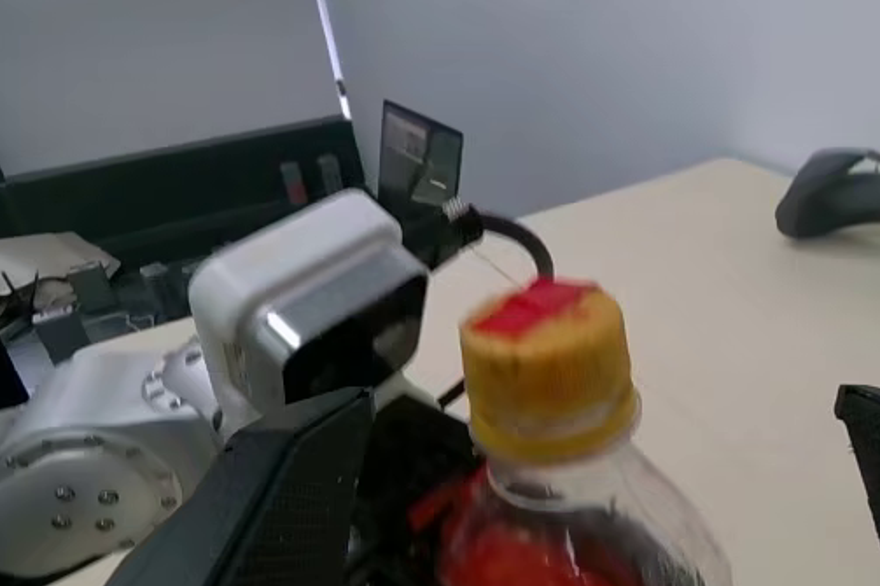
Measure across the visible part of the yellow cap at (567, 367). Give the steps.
Real size ~ 3.2 cm
Edge pixels: (465, 386), (629, 356)
Apparent size = sqrt((629 - 465)**2 + (386 - 356)**2) = 167 px
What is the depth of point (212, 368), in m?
0.162
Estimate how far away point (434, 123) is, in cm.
86.9
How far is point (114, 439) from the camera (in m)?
0.218
